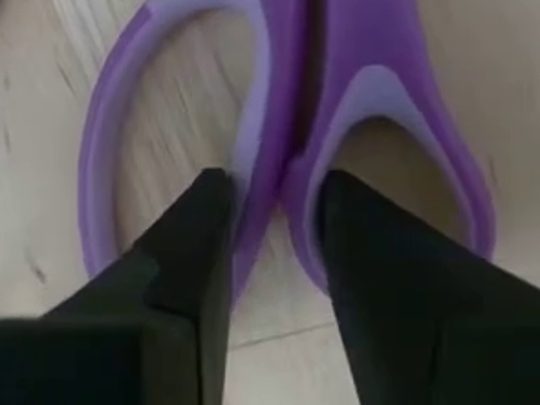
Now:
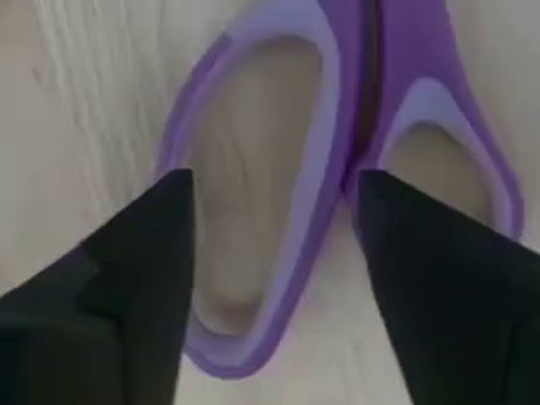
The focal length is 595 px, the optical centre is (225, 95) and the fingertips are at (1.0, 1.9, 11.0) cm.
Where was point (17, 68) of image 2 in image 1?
[42, 70]
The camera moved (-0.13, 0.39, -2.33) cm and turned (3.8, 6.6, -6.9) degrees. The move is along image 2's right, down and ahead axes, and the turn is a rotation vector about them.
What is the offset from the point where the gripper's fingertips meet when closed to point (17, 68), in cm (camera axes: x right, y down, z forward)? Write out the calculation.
Same point in image 1: (42, 70)
Lens distortion: small
Without the rotation = (42, 70) rotated by (-3.8, -6.6, 6.9) degrees = (-33, 82)
Disparity in x = -33 − 17 = -50 px
Pixels from centre = -33 − 225 = -258 px
Depth = (focal length × move right − pixels from centre × move ahead) ÷ disparity = (595 × (-0.13) − (-258) × (-2.33)) ÷ (-50) = (-77.35 − 601.14) ÷ (-50) = -678.49 ÷ (-50) = 13.6 cm
Right of the camera = (x − centre x) × depth ÷ focal length = (17 − 225) × 13.6 ÷ 595 = -4.8 cm
Down from the camera = (y − centre y) × depth ÷ focal length = (68 − 95) × 13.6 ÷ 595 = -0.6 cm
From the fingertips = (right, down, depth) − fingertips = (-4.8, -0.6, 13.6) − (1.0, 1.9, 11.0) = (-5.8, -2.5, 2.6) cm
Between the fingers? no
